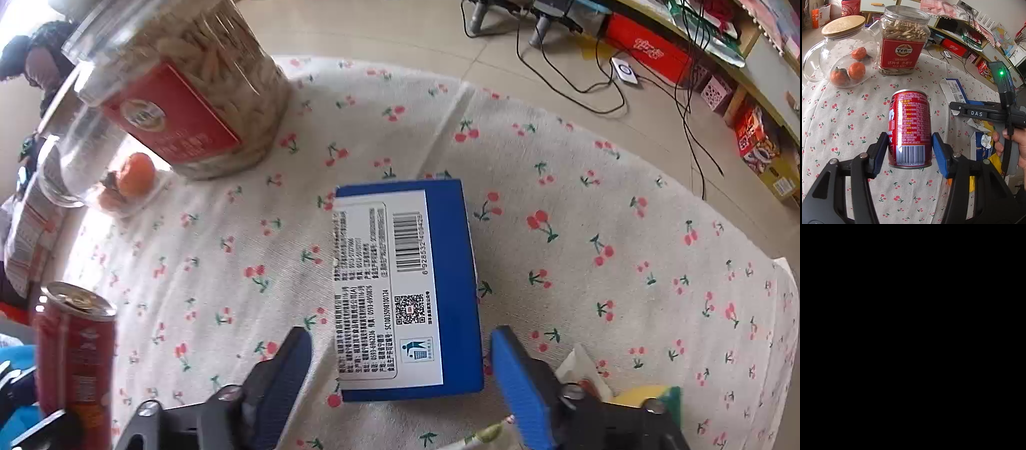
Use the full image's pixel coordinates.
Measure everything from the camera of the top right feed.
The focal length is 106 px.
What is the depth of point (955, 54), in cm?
98.3
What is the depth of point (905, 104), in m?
0.111
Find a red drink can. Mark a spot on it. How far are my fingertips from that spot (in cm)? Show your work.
Where the fingertips would meet: at (909, 136), depth: about 13.1 cm
Red drink can: at (910, 127), depth: about 10.2 cm
Forward = object depth - fingertip depth = 10.2 - 13.1 = -2.9 cm
Right of the fingertips: about 0.1 cm
Down from the fingertips: about -1.6 cm
Distance = sqrt(forward^2 + right^2 + down^2) = sqrt((-2.9)^2 + 0.1^2 + (-1.6)^2) = 3.3 cm
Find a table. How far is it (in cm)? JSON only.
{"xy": [828, 124], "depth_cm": 15.7}
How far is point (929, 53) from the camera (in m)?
0.834
